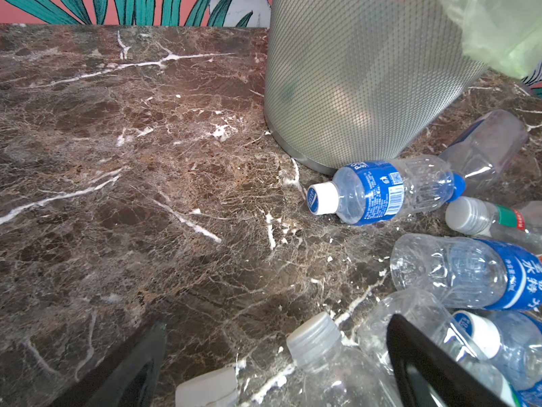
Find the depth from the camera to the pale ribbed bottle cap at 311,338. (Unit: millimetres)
Around 166 mm
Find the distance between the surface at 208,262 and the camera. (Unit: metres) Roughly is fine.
Around 0.23 m
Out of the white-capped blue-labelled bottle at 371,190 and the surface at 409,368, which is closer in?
The surface at 409,368
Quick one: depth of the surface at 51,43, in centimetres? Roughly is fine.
Around 33 cm
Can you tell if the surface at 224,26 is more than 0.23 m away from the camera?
Yes
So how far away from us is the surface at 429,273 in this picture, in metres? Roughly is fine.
Around 0.20 m
